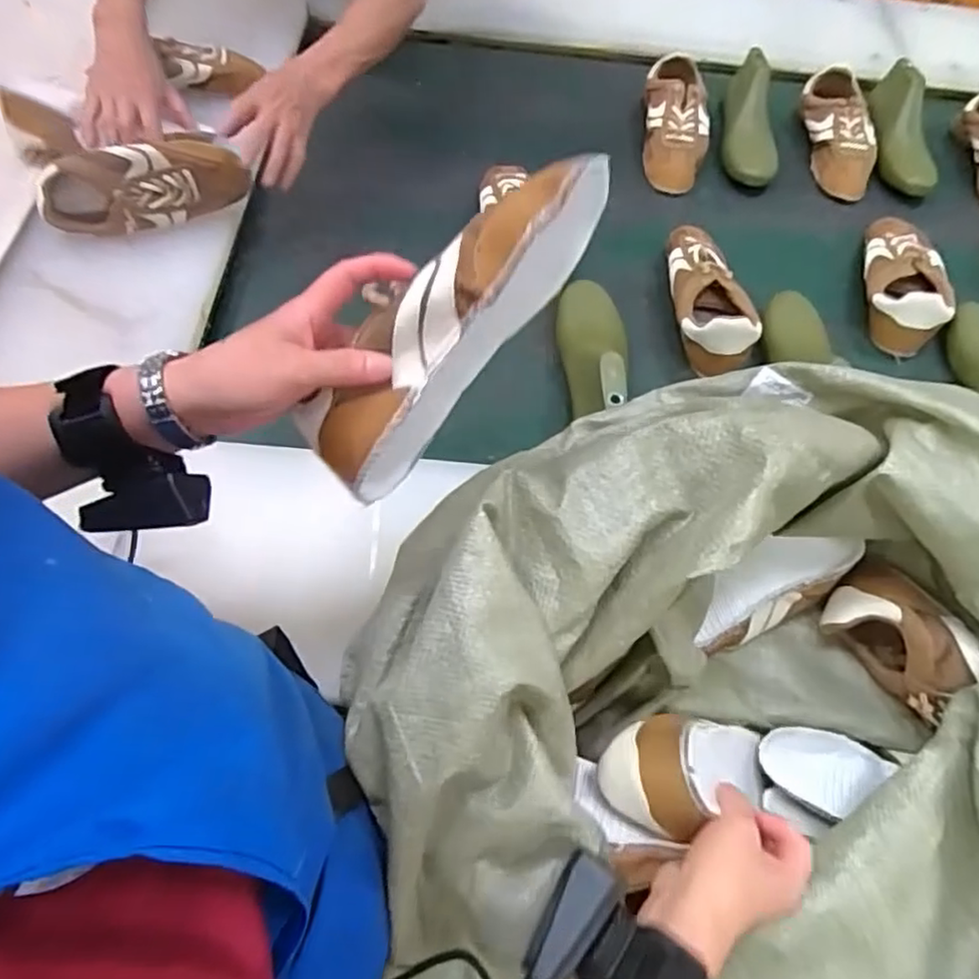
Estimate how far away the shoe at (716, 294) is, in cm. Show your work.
Edge pixels: (691, 225), (731, 371)
Physical size across the view ≈ 19.1 cm
Size in pixels = sqrt((731 - 691)^2 + (371 - 225)^2) = 151 px
Focal length ≈ 660 px
Depth = focal length * physical size / size in pixels = 660 * 19.1 / 151 = 83.5 cm
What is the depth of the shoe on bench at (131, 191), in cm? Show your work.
Edge pixels: (38, 209), (249, 171)
Physical size across the view ≈ 24.7 cm
Size in pixels = sqrt((249 - 38)^2 + (209 - 171)^2) = 214 px
Depth = focal length * physical size / size in pixels = 660 * 24.7 / 214 = 76.2 cm
